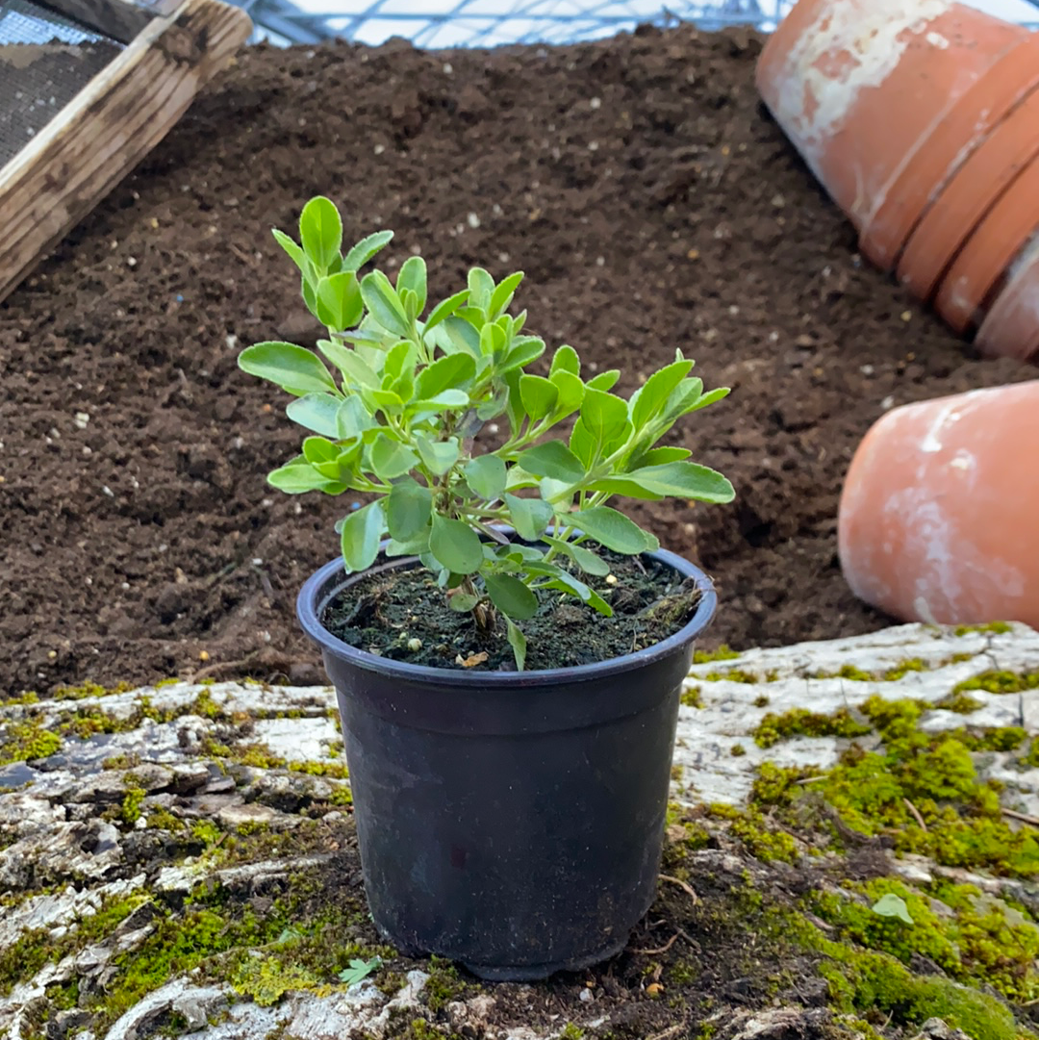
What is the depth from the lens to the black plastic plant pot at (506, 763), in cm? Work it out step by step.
Edge pixels: (318, 570), (618, 951)
Actual size parallel to the image plane ≈ 11.6 cm
Size in the image = √((618 - 318)² + (951 - 570)²) = 485 px
Focal length ≈ 1180 px
Distance = focal length × actual size / size in the image = 1180 × 11.6 / 485 = 28.2 cm
